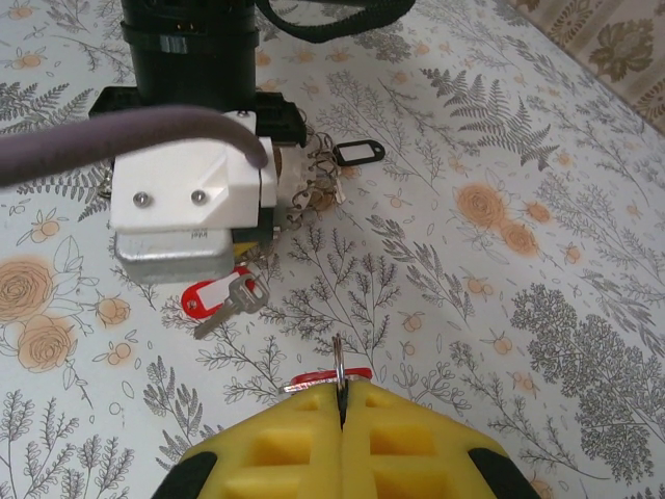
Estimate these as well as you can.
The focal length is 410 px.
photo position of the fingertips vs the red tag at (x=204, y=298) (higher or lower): lower
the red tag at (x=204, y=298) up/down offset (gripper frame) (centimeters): down 6.8
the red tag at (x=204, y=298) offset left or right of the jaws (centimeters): left 8.5
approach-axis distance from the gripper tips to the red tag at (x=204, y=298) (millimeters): 155
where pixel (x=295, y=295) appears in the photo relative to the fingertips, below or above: above
